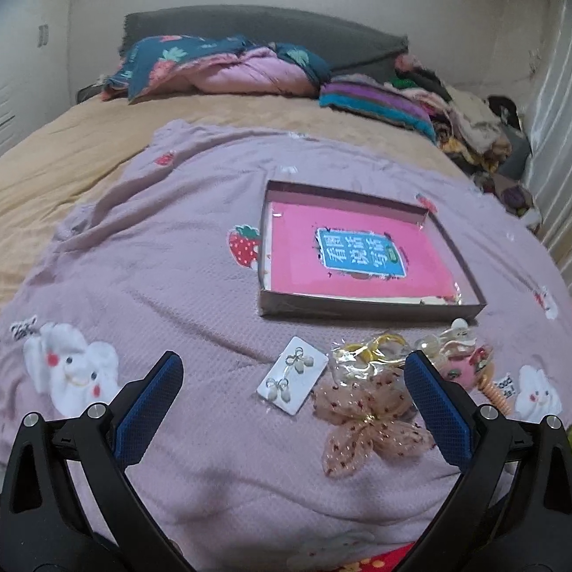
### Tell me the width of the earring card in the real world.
0.040 m

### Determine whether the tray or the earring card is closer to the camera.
The earring card

